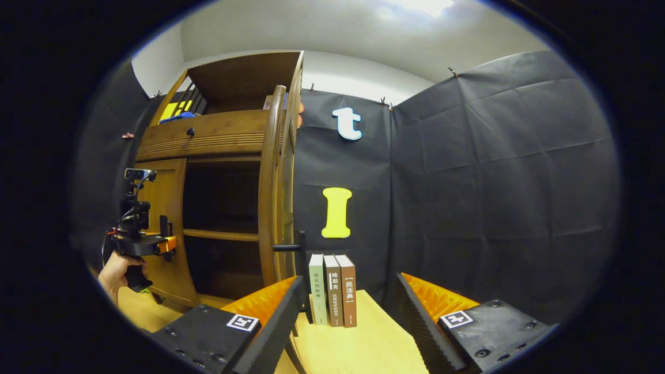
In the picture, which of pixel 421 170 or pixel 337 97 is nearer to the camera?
pixel 421 170

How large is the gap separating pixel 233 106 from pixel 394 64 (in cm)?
217.2

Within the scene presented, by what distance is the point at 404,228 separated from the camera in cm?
96.4

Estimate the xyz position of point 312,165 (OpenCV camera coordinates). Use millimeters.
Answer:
(-116, -140, 1060)

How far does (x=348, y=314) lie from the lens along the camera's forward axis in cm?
44.8

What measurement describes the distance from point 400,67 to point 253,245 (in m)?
2.743

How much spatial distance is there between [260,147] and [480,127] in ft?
2.764

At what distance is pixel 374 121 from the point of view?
120.4cm

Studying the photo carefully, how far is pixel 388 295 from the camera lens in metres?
0.953

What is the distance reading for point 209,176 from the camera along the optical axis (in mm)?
693

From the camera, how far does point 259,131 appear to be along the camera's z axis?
44.0 centimetres

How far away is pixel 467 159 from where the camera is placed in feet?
2.095

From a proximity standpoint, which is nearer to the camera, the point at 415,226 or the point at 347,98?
the point at 415,226

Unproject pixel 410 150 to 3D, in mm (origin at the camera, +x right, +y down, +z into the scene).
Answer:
(459, -249, 1004)

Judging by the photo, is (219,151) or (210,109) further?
(210,109)

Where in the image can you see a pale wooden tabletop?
[345,351]

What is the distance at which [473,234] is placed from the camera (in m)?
0.561

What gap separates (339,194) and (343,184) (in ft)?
0.242
